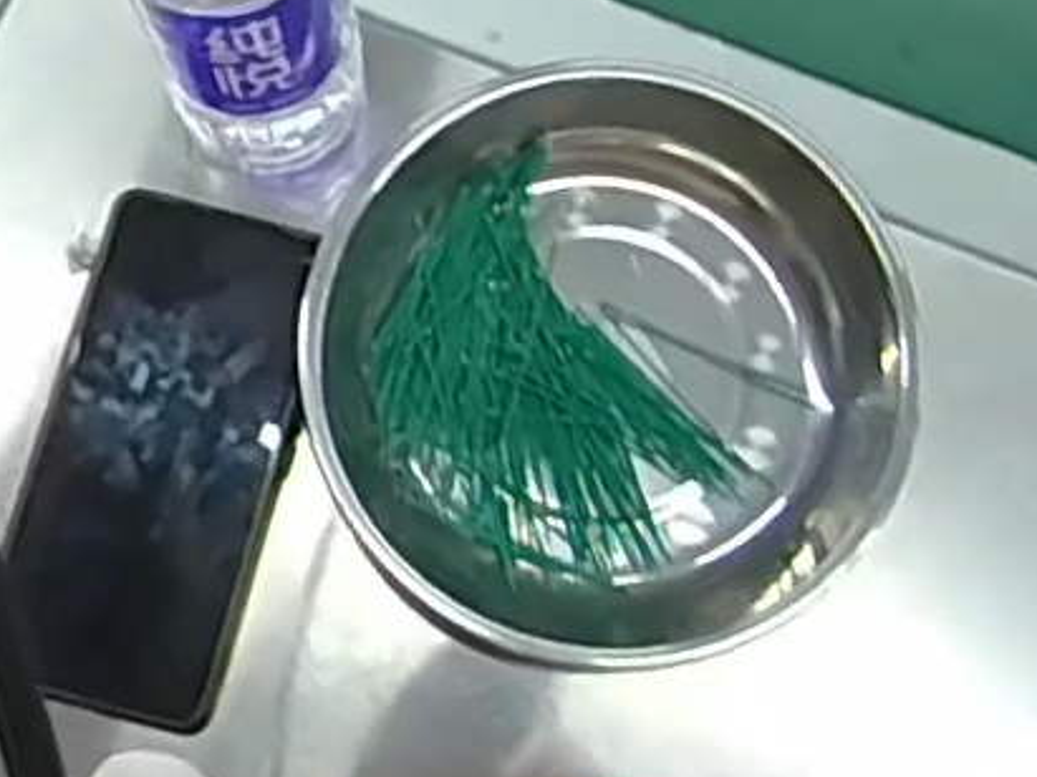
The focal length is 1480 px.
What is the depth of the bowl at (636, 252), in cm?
47.9
